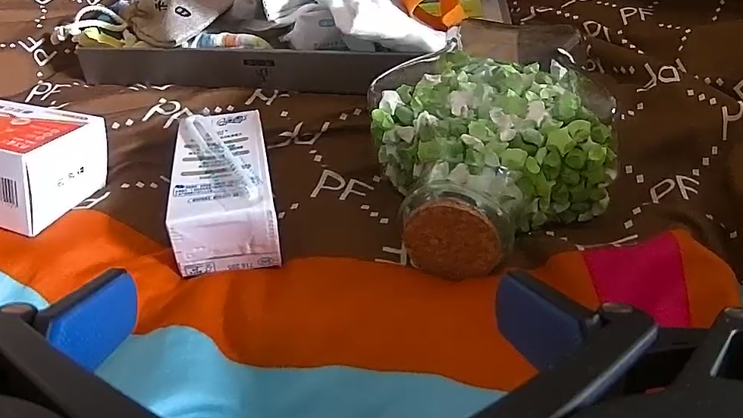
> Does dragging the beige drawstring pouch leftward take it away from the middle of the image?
Yes.
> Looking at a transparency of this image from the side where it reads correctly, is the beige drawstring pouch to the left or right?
Left.
